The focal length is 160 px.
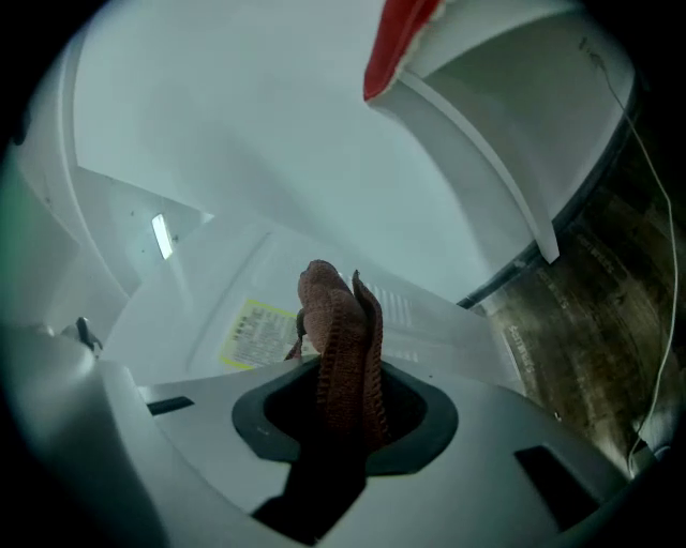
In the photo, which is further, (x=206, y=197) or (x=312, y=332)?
(x=206, y=197)

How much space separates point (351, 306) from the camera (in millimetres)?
97

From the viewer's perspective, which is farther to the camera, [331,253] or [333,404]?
[331,253]

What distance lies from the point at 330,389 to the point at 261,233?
42.0 cm

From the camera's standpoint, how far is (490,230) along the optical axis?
1.105 ft

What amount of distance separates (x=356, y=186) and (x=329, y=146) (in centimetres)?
9.4

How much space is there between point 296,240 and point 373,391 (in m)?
0.389

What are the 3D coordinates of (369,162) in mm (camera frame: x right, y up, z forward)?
(44, 218, 269)

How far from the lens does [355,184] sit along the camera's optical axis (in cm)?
30.1

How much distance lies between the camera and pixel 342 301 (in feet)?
0.316

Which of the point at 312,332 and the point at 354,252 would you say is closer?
the point at 312,332

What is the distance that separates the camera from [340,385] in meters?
0.075

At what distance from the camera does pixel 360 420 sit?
0.068 metres

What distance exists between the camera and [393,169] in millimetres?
274

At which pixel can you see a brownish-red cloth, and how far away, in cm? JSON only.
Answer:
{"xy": [340, 341], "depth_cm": 8.4}

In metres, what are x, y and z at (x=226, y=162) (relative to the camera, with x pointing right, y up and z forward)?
(-0.259, 0.249, 0.260)

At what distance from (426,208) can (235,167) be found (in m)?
0.429

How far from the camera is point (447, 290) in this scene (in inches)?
19.97

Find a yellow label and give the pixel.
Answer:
(256, 333)
